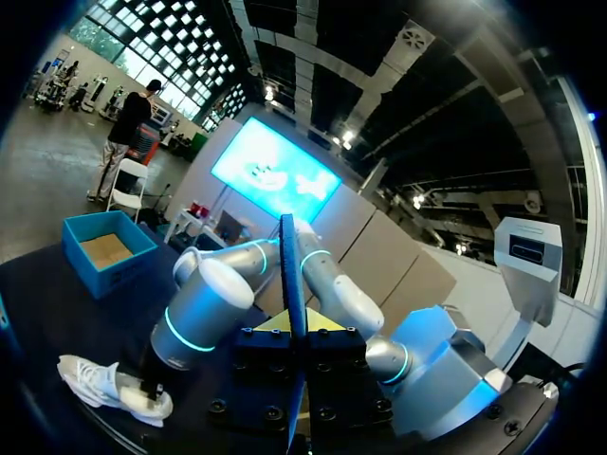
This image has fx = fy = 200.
**Question:** Please compare the spot at pixel 409,208 and the spot at pixel 181,140 and say which is nearer to the camera.
A) the spot at pixel 409,208
B) the spot at pixel 181,140
**Answer:** B)

**Question:** From where this photo was taken, how far away is the spot at pixel 388,156?
A) 565 centimetres
B) 263 centimetres
**Answer:** A)

**Question:** Is distance camera to the spot at pixel 432,376 smaller than 10 centimetres?
A) No
B) Yes
**Answer:** A)

**Question:** depth from camera for the spot at pixel 448,239
A) 620 centimetres
B) 1284 centimetres
C) 299 centimetres
**Answer:** A)

**Question:** How much distance separates the camera from the spot at pixel 413,309?
A) 370 centimetres
B) 223 centimetres
**Answer:** B)

**Question:** Work out how far the spot at pixel 417,81 is from the camera's viewpoint.
A) 259 centimetres
B) 131 centimetres
**Answer:** A)

